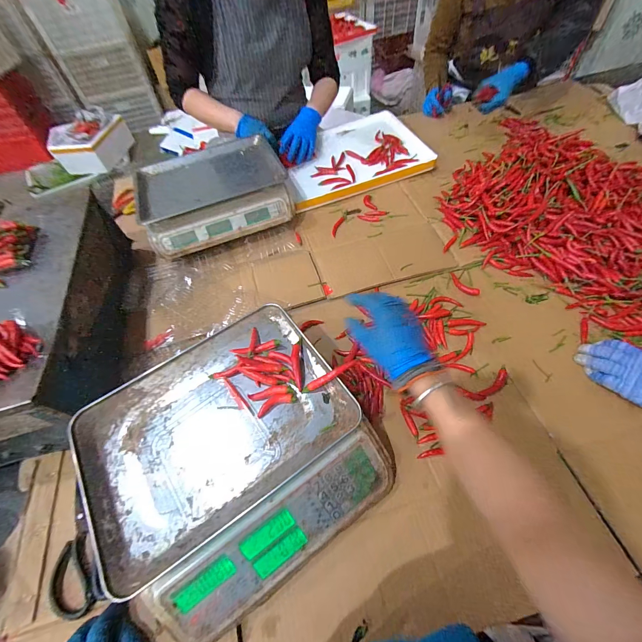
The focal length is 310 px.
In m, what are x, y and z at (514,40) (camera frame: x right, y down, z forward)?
(0.550, -0.796, 0.909)

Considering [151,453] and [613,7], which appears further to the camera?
[613,7]

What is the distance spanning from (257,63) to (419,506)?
107.3 cm

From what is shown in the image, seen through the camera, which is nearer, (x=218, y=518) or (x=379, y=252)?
(x=218, y=518)

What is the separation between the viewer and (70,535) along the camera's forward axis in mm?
434

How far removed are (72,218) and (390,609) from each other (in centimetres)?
80.5

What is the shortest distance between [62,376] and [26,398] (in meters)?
0.063

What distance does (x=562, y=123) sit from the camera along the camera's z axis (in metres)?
0.947

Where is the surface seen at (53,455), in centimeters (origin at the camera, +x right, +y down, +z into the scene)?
(-42.7, 21.7, 49.0)

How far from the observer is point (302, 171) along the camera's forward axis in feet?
2.835

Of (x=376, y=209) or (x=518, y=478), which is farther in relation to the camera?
(x=376, y=209)

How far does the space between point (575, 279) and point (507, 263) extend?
12.2cm

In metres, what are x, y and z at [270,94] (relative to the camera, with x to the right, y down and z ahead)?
(-0.141, -0.629, 0.887)

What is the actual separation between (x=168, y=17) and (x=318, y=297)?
0.787 m

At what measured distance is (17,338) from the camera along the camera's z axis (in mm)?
418

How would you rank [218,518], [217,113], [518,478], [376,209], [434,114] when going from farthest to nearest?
1. [434,114]
2. [217,113]
3. [376,209]
4. [218,518]
5. [518,478]

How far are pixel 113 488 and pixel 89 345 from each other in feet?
0.830

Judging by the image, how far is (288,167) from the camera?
87.2cm

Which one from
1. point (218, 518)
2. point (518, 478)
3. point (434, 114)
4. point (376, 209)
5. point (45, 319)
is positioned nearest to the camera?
point (518, 478)

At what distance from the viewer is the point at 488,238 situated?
65.8cm

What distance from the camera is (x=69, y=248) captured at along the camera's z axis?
563 millimetres

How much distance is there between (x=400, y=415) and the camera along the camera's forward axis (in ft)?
1.651

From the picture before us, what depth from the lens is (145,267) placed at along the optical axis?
2.500 ft
